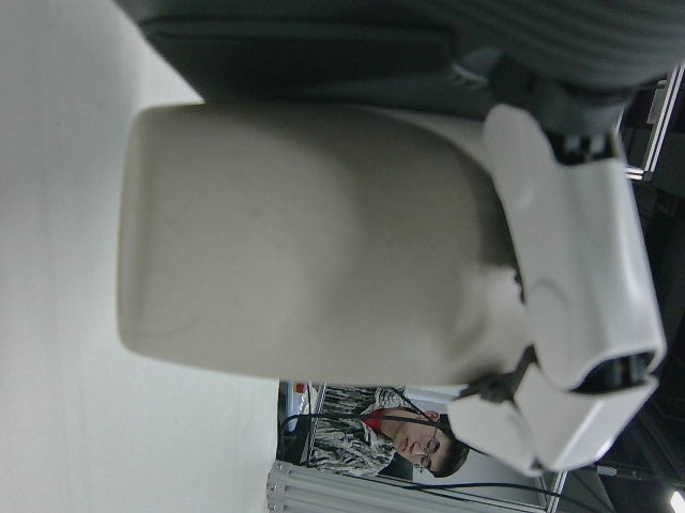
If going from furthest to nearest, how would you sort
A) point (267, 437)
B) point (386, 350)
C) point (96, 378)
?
point (267, 437) > point (96, 378) > point (386, 350)

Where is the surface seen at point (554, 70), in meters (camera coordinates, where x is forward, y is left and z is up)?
(0.066, -0.028, 0.025)

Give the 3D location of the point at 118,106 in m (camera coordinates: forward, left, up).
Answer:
(0.230, 0.105, 0.069)

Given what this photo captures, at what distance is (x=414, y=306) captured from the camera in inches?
3.79

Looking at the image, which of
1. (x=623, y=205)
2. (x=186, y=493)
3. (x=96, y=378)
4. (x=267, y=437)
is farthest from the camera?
(x=267, y=437)

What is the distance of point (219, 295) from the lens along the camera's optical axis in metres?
0.095

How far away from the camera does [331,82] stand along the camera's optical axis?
9.3 cm

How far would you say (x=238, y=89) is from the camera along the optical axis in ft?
0.330

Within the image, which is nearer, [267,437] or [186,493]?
[186,493]

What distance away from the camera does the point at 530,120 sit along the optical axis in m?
0.079

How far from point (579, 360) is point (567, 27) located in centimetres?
4.8

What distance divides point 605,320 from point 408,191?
4.2 cm

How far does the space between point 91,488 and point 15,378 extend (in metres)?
0.097

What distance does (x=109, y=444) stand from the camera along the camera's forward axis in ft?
0.880

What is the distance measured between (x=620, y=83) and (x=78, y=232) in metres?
0.216

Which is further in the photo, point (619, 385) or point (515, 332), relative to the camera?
point (515, 332)

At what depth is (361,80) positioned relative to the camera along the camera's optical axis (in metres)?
0.090

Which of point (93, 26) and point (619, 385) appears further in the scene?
point (93, 26)

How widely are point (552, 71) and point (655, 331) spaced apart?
4.4cm

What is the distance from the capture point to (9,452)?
0.196m

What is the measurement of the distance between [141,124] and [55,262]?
0.437 feet

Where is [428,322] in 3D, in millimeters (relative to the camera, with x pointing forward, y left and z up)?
(97, -17, -13)

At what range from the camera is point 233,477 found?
1.668 feet
